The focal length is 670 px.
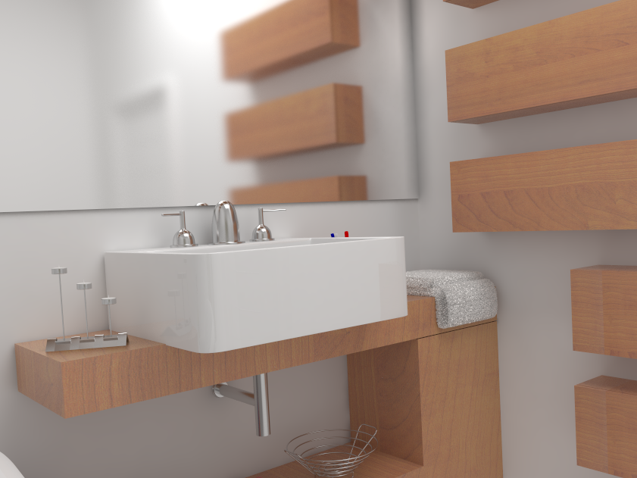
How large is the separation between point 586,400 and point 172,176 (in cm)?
139

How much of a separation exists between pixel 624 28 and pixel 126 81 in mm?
1381

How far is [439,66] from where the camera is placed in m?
2.54

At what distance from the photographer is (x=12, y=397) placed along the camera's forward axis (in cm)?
172

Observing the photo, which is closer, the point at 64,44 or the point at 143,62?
the point at 64,44

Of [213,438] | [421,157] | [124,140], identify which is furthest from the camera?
[421,157]

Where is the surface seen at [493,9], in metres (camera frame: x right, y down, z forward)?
(0.61, -0.80, 2.34)

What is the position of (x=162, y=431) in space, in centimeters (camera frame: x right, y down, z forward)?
(-46, 57, 197)

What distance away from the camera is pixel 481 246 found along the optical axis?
2437 mm

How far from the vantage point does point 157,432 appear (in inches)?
77.3

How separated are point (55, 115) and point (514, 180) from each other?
53.6 inches

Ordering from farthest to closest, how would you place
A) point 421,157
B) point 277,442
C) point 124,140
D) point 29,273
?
point 421,157 → point 277,442 → point 124,140 → point 29,273

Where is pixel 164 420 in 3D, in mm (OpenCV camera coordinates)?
(-452, 535, 1980)

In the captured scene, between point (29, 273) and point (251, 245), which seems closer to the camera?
point (29, 273)

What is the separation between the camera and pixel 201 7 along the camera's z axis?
6.75 ft

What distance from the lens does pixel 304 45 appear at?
2.30 metres

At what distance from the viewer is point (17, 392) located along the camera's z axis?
1725mm

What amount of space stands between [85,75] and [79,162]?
237 mm

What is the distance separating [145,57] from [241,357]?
0.90 metres

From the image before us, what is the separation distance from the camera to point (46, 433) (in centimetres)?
177

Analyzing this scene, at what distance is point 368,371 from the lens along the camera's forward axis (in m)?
2.33

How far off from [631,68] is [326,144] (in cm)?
100
